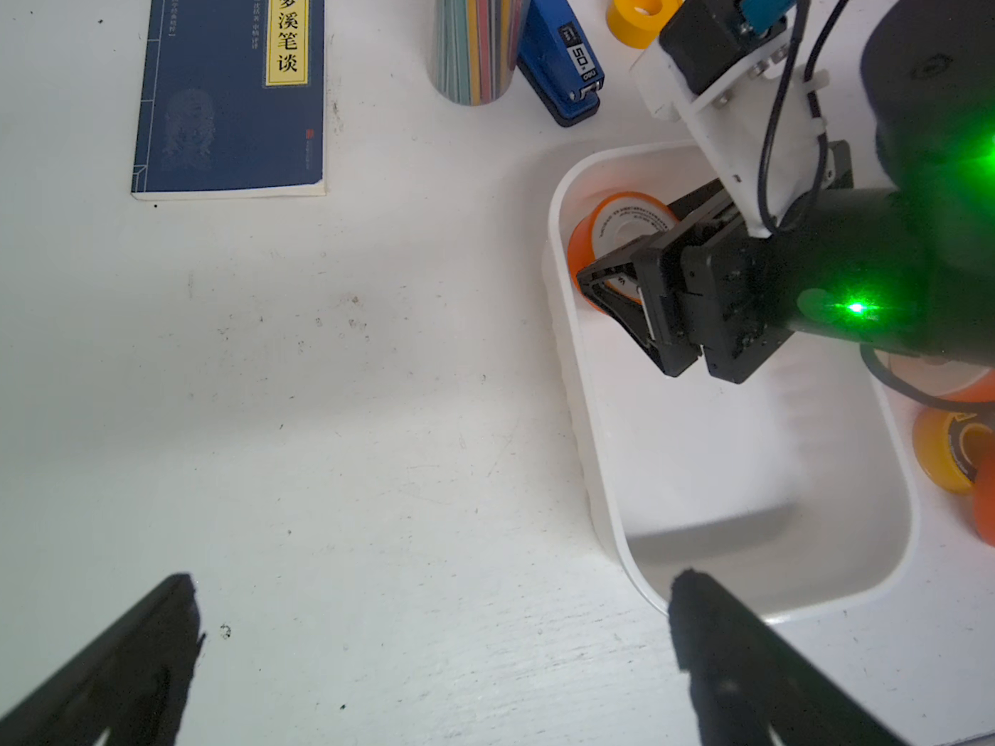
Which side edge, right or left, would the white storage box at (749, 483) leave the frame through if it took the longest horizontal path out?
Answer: left
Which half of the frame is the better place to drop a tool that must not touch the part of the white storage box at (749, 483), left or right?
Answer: left
